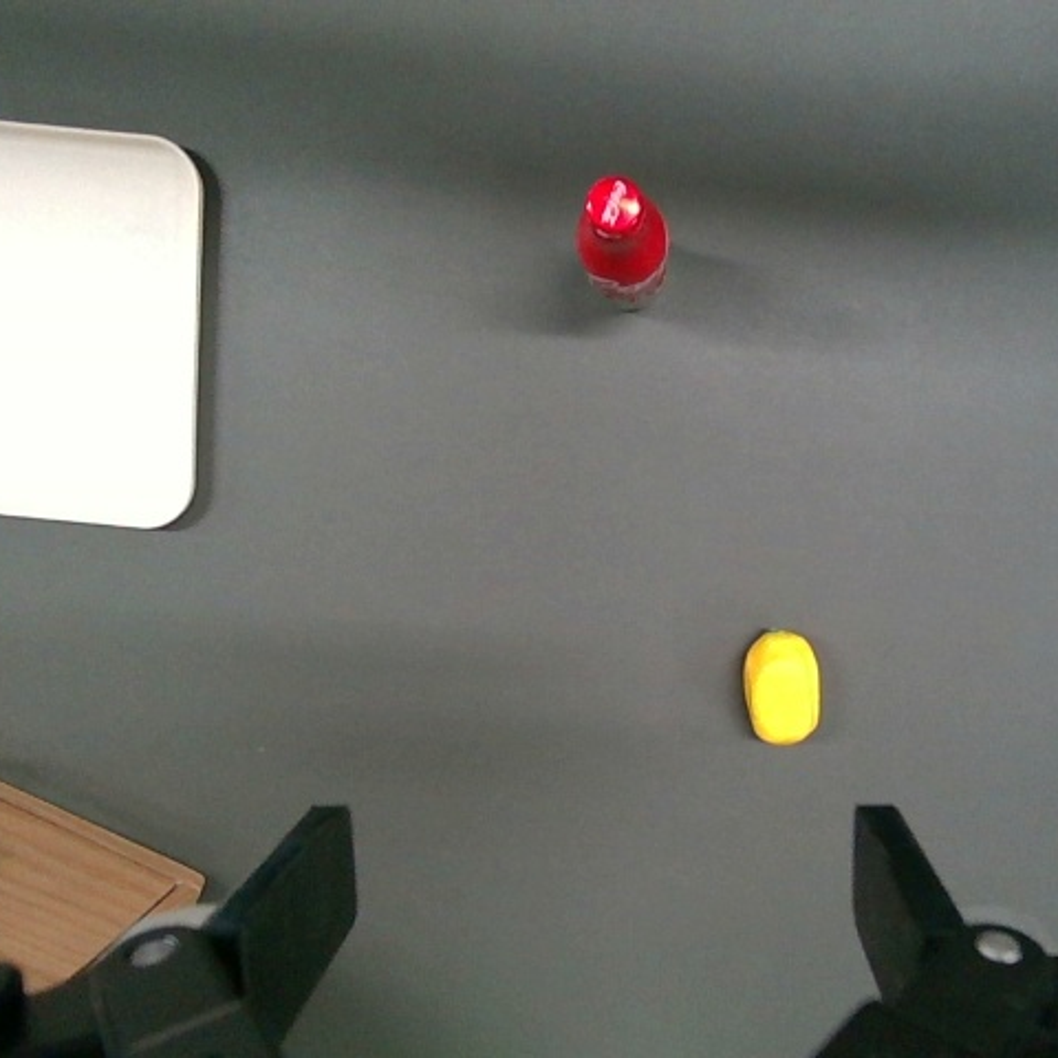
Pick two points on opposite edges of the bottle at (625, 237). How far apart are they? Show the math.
Real span: about 5.2 cm
Edges: (589, 274), (656, 207)
Apparent span = sqrt((656 - 589)^2 + (274 - 207)^2) = 95 px
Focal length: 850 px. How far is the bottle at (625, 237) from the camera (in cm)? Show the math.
Distance from the camera = focal length * real span / apparent span = 850 * 5.2 / 95 = 46.5 cm
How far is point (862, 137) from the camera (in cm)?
56.5
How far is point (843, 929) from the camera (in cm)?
63.2
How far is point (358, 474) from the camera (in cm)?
59.5
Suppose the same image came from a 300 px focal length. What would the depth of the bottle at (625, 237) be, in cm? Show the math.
Distance from the camera = focal length * real span / apparent span = 300 * 5.2 / 95 = 16.4 cm
